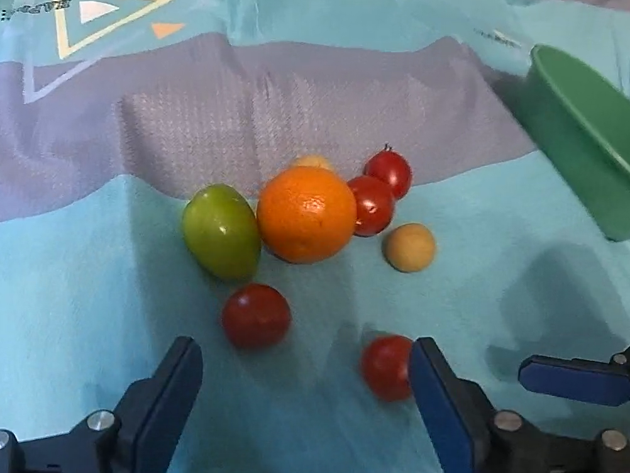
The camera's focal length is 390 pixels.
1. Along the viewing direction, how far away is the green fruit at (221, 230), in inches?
6.1 inches.
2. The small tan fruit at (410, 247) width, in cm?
2.8 centimeters.
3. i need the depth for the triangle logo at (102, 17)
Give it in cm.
27.1 centimeters.
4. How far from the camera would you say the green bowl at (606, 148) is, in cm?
19.9 centimeters.
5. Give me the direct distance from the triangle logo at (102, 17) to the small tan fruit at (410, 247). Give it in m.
0.331 meters.
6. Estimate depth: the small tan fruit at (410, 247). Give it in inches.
7.4 inches.
